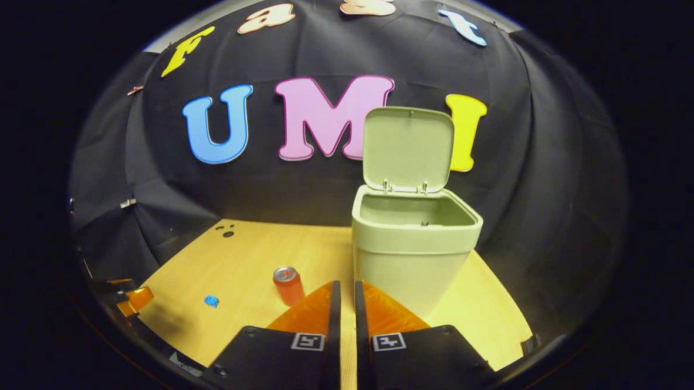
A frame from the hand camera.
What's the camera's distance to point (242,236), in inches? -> Around 26.4 in
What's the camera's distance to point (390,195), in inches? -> Around 15.3 in
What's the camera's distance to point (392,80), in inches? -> Around 17.8 in
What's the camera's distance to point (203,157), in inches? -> Around 21.5 in
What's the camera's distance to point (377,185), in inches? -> Around 15.9 in
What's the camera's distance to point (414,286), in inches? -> Around 10.0 in
